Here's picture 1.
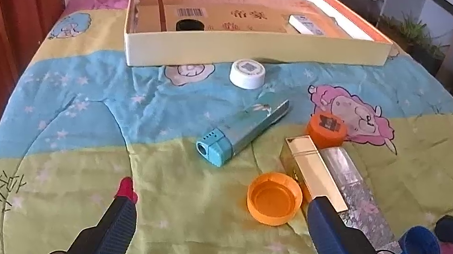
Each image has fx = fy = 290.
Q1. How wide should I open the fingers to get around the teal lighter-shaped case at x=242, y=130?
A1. 0.9 inches.

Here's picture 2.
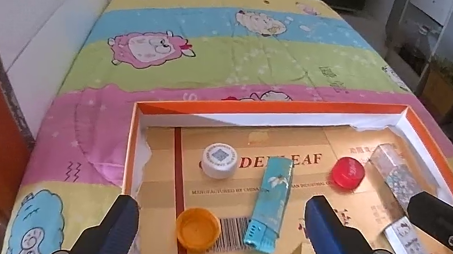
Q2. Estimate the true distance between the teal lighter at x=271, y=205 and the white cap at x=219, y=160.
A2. 2.3 inches.

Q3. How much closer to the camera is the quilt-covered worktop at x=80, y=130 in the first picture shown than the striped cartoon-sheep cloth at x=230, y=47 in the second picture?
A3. 8.5 inches.

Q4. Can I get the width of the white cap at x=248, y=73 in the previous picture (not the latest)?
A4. 1.2 inches.

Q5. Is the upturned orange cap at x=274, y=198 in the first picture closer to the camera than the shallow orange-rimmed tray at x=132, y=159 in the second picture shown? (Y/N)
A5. Y.

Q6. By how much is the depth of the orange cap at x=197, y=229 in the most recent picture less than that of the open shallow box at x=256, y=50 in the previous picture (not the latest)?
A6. 3.1 inches.

